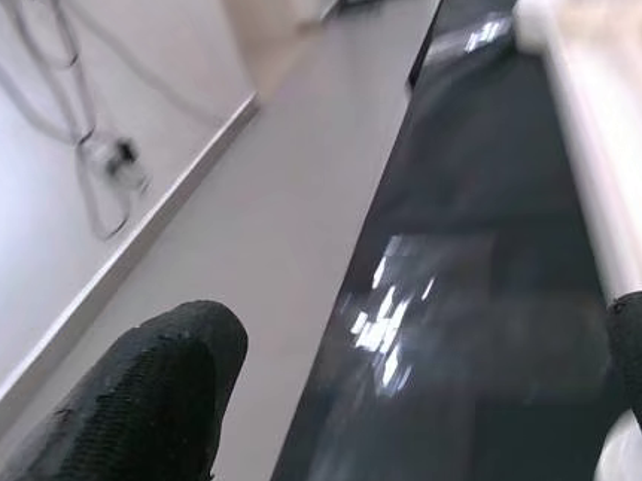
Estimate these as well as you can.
closer to viewer the surface at (443, 54) vs the surface at (121, 432):
The surface at (121, 432)
depth order the surface at (487, 352) vs the surface at (228, 364) - farther:
The surface at (487, 352)
closer one (the surface at (413, 328), the surface at (504, 218)):
The surface at (413, 328)
camera-to-surface at (502, 286) distance:
28 centimetres
